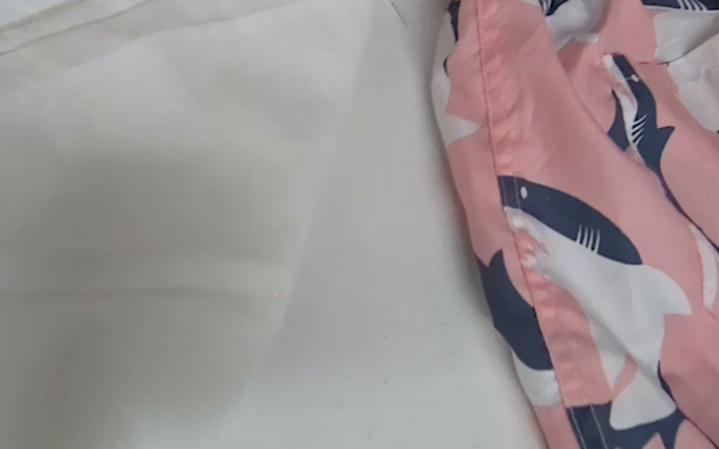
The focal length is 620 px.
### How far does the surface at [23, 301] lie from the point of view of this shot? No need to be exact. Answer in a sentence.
Its depth is about 0.20 m.

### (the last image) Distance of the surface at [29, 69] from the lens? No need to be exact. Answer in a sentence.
It's about 0.18 m away.

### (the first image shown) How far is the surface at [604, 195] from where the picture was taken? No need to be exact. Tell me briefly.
Roughly 0.27 m from the viewpoint.

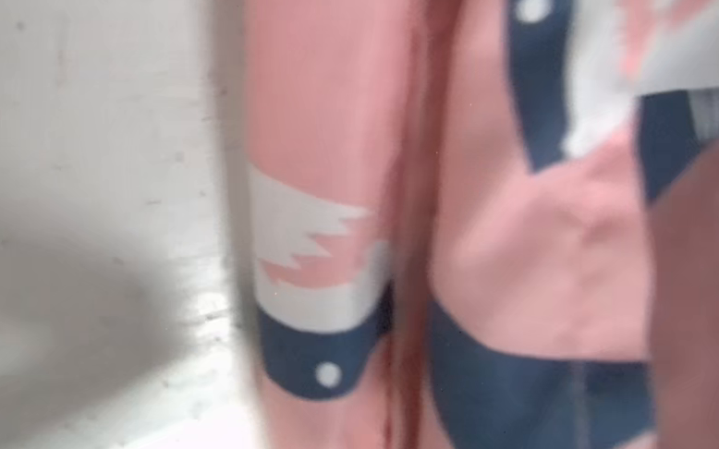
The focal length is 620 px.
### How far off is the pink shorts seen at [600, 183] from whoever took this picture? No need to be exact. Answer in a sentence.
I'd estimate 0.10 m.

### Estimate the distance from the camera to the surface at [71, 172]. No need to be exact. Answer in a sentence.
The depth is 0.10 m.

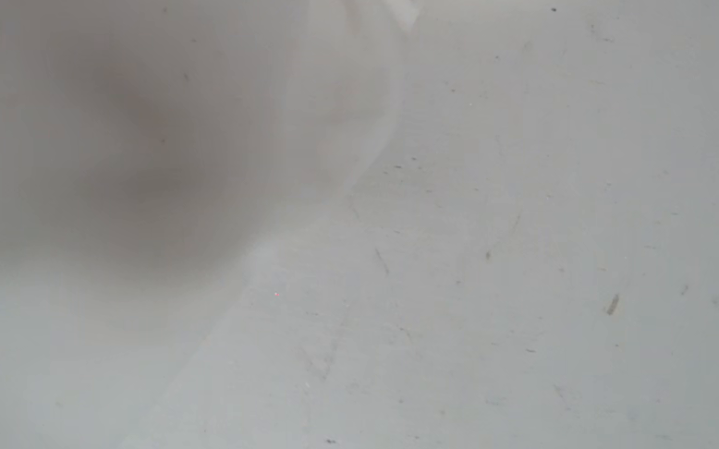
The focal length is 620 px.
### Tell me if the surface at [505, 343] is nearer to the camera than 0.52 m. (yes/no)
Yes

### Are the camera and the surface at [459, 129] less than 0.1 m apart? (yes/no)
No

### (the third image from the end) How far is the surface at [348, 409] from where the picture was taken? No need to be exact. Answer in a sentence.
That's 0.23 m.

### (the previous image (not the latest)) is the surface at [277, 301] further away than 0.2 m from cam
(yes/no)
No

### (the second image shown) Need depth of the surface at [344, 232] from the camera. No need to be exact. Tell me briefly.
Around 0.11 m.

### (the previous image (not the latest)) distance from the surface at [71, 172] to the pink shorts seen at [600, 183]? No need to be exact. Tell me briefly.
~0.09 m

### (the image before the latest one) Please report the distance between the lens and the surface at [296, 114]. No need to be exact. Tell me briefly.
Depth: 0.10 m.

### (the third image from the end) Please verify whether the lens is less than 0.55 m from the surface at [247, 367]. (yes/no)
Yes

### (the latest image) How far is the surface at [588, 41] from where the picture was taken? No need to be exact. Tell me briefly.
About 0.24 m from the camera.

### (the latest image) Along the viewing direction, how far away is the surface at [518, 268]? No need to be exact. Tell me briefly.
0.23 m from the camera.

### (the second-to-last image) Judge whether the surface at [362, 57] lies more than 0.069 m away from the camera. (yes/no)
Yes

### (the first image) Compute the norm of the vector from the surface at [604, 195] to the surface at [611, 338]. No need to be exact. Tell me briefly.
About 0.05 m, straight-line.

